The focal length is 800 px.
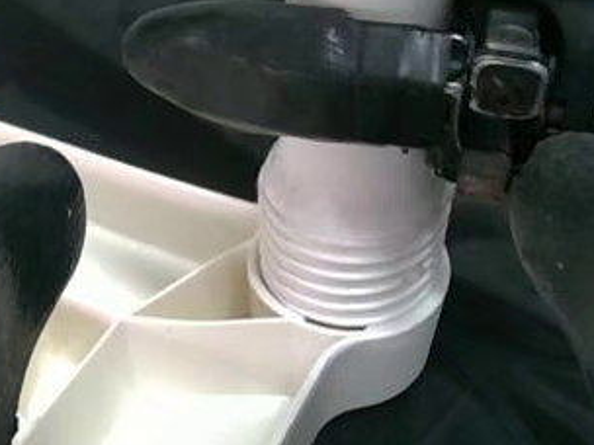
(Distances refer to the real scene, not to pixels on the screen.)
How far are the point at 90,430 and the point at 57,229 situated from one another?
0.128m

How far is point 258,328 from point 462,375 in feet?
0.204

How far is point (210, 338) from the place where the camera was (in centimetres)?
19.8

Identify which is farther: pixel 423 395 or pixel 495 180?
pixel 423 395

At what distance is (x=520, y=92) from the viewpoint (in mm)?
139

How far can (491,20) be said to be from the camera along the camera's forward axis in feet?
0.474

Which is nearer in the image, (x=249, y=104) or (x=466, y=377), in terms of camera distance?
(x=249, y=104)

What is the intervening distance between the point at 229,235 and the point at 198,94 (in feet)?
0.305

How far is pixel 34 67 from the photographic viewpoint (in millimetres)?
345

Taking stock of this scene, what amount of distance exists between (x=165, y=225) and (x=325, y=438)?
8.4 centimetres

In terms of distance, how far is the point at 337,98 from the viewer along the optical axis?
5.57 inches

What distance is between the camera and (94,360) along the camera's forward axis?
0.192m

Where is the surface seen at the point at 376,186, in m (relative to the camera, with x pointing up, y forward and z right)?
(0.008, 0.175, 0.017)

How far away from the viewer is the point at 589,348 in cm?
8.8

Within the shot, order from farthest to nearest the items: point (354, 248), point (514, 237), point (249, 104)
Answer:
1. point (354, 248)
2. point (249, 104)
3. point (514, 237)

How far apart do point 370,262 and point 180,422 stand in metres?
0.070

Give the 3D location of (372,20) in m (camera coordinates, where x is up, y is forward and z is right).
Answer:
(0.037, 0.141, 0.014)

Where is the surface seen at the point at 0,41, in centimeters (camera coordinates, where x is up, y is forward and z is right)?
(8.6, 36.1, -14.2)

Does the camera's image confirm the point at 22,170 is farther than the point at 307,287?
No

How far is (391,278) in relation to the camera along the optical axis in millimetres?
189

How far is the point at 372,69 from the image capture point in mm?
139

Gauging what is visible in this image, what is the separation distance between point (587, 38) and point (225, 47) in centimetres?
6.5

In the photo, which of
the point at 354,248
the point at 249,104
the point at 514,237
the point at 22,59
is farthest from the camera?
the point at 22,59
